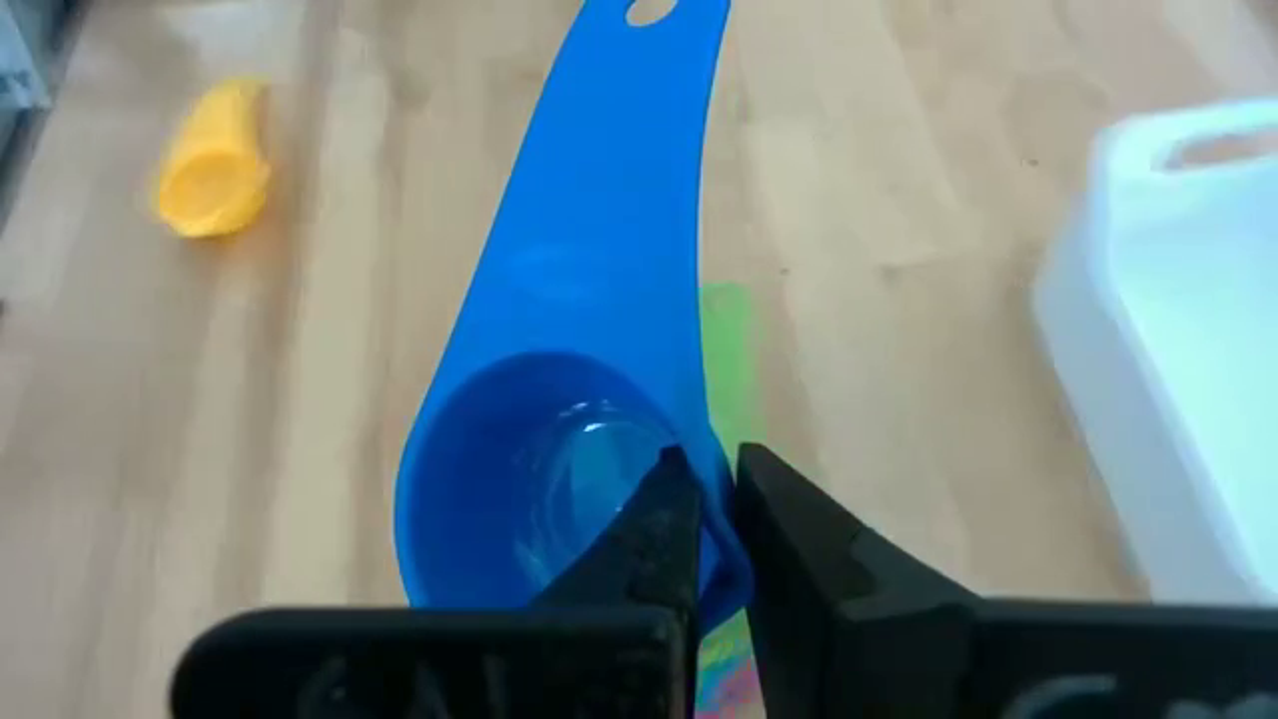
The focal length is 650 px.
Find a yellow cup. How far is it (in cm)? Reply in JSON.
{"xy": [210, 188], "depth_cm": 33.0}
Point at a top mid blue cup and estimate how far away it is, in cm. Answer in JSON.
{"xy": [566, 392], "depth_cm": 12.2}
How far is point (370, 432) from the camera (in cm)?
28.5
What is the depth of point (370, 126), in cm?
36.2
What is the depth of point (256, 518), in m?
0.274
